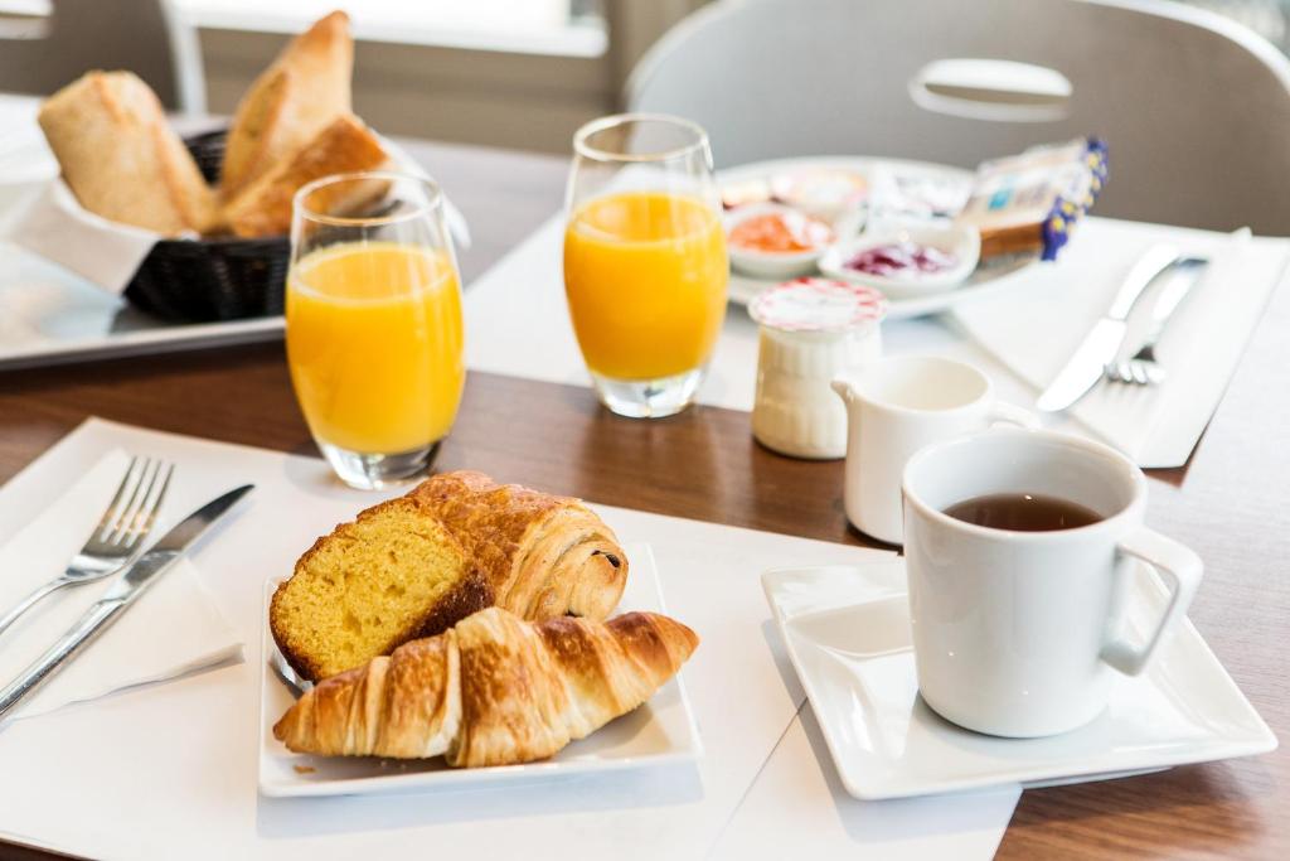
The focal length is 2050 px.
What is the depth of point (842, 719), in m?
0.660
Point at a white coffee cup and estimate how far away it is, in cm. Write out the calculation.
Pixel: (1028, 584)
Opposite edges: (1023, 736), (1036, 431)
Span in the image = √((1036 - 1023)² + (736 - 431)²) = 305 px
Physical span ≈ 9.5 cm
Depth = focal length × physical span / span in the image = 2050 × 9.5 / 305 = 63.9 cm
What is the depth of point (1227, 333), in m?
0.910
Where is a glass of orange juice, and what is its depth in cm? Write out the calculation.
Pixel: (374, 323)
Opposite edges: (367, 173), (384, 485)
Span in the image = √((384 - 367)² + (485 - 173)²) = 312 px
Physical span ≈ 12.4 cm
Depth = focal length × physical span / span in the image = 2050 × 12.4 / 312 = 81.5 cm
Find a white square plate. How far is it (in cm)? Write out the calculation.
Pixel: (951, 756)
Opposite edges: (793, 659), (1276, 741)
Span in the image = √((1276 - 793)² + (741 - 659)²) = 490 px
Physical span ≈ 15.7 cm
Depth = focal length × physical span / span in the image = 2050 × 15.7 / 490 = 65.7 cm
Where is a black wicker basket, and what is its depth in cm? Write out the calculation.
Pixel: (212, 266)
Opposite edges: (199, 322), (224, 131)
Span in the image = √((224 - 199)² + (322 - 131)²) = 193 px
Physical span ≈ 8.8 cm
Depth = focal length × physical span / span in the image = 2050 × 8.8 / 193 = 93.5 cm
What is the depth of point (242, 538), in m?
0.798
